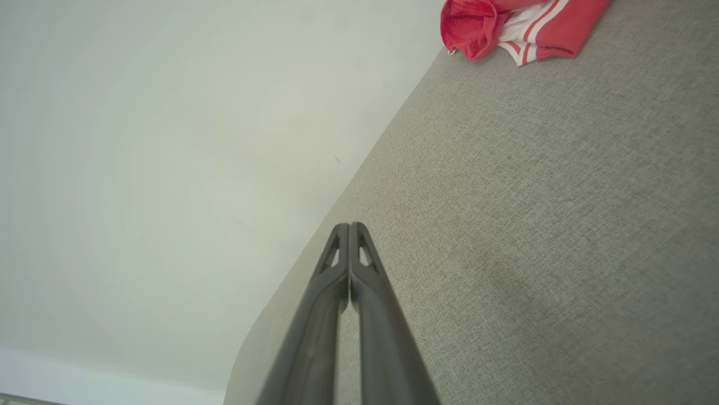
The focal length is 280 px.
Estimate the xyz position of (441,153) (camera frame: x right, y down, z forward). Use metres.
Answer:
(0.082, -0.047, 0.274)

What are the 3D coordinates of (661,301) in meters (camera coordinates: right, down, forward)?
(0.122, 0.040, 0.105)

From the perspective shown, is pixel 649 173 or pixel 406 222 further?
pixel 406 222

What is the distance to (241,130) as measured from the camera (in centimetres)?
54.7

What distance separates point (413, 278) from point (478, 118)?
151 millimetres

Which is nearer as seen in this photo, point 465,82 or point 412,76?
point 465,82

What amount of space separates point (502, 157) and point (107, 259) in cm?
88.0

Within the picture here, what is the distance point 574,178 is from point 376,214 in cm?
20.8

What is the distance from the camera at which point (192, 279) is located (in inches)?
29.46

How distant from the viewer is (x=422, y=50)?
49.6cm

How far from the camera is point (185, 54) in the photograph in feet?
1.547

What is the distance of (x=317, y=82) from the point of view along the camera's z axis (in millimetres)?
513

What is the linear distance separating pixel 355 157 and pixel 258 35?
280 millimetres

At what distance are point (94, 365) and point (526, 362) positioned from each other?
1.240 metres

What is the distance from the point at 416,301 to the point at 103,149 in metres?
0.677

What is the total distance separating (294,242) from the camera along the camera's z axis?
27.72 inches

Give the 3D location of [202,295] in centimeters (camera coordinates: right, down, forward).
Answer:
(-44.3, 27.0, 78.4)

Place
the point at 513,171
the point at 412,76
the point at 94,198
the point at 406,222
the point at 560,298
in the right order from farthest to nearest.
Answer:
the point at 94,198
the point at 412,76
the point at 406,222
the point at 513,171
the point at 560,298

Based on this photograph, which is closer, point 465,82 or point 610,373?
point 610,373

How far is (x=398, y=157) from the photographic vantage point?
35.4cm

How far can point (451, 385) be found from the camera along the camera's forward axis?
0.161 m

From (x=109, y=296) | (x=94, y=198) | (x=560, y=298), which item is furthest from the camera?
(x=109, y=296)

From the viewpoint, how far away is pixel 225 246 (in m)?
0.695
